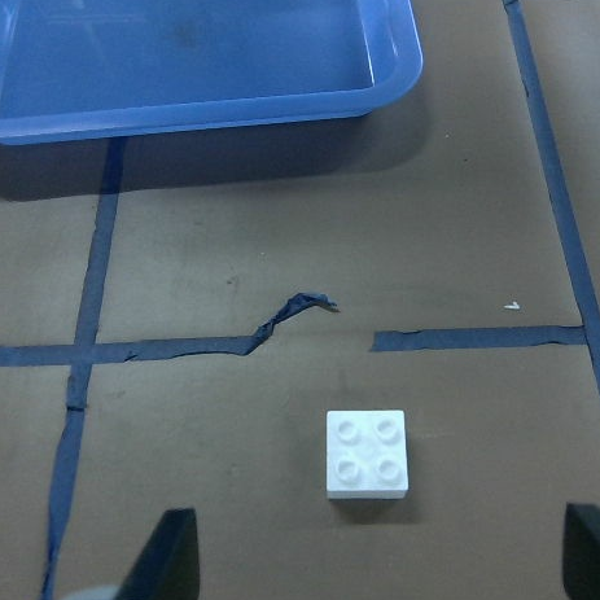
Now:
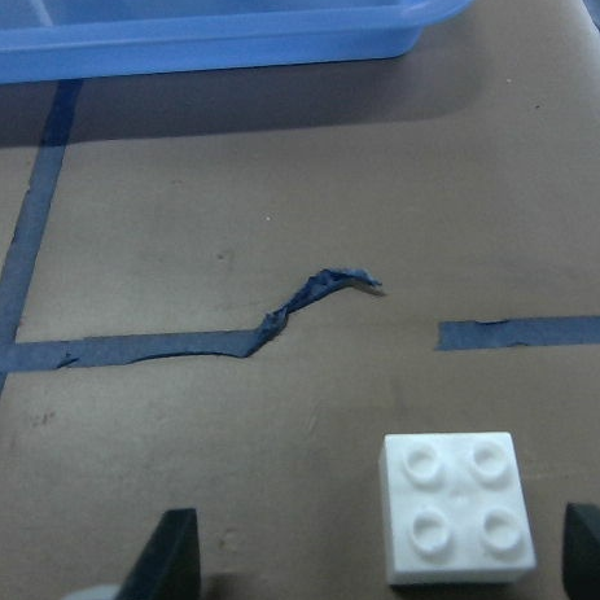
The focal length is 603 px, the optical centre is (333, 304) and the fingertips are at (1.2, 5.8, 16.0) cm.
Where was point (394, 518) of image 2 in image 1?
[328, 461]
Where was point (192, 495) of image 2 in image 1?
[211, 444]
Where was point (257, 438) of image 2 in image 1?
[251, 409]
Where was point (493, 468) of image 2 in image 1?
[388, 432]
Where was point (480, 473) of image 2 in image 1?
[380, 436]
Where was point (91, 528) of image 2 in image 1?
[150, 462]
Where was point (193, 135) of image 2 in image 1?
[210, 185]
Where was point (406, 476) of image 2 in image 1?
[337, 436]
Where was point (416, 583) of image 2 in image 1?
[340, 498]
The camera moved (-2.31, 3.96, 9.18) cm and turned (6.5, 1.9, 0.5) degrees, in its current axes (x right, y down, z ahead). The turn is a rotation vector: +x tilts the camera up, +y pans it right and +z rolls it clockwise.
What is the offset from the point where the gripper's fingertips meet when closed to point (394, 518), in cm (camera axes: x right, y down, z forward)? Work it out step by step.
Match in image 1: (328, 461)
Lens distortion: small
With the camera's turn undone = (328, 461) rotated by (-6.5, -1.9, -0.5) degrees = (309, 537)
Disparity in x = 309 − 394 = -85 px
Pixels from centre = 309 − 333 = -24 px
Depth = (focal length × move right − pixels from centre × move ahead) ÷ disparity = (603 × (-2.31) − (-24) × 9.18) ÷ (-85) = (-1392.93 − (-220.32)) ÷ (-85) = -1172.61 ÷ (-85) = 13.8 cm
Right of the camera = (x − centre x) × depth ÷ focal length = (394 − 333) × 13.8 ÷ 603 = 1.4 cm
Down from the camera = (y − centre y) × depth ÷ focal length = (518 − 304) × 13.8 ÷ 603 = 4.9 cm
Offset = (right, down, depth) − fingertips = (1.4, 4.9, 13.8) − (1.2, 5.8, 16.0) = (0.2, -0.9, -2.2) cm
Between the fingers? maybe
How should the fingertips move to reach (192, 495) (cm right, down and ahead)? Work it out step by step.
Match in image 1: (211, 444)
Lens distortion: small
With the camera's turn undone = (211, 444) rotated by (-6.5, -1.9, -0.5) degrees = (187, 521)
Disparity in y = 521 − 495 = 26 px
Pixels from centre = 521 − 304 = 217 px
Depth = (focal length × move down − pixels from centre × move ahead) ÷ disparity = (603 × 3.96 − 217 × 9.18) ÷ 26 = (2387.88 − 1992.06) ÷ 26 = 395.82 ÷ 26 = 15.2 cm
Right of the camera = (x − centre x) × depth ÷ focal length = (192 − 333) × 15.2 ÷ 603 = -3.6 cm
Down from the camera = (y − centre y) × depth ÷ focal length = (495 − 304) × 15.2 ÷ 603 = 4.8 cm
Offset = (right, down, depth) − fingertips = (-3.6, 4.8, 15.2) − (1.2, 5.8, 16.0) = (-4.8, -1.0, -0.8) cm
Between the fingers? maybe
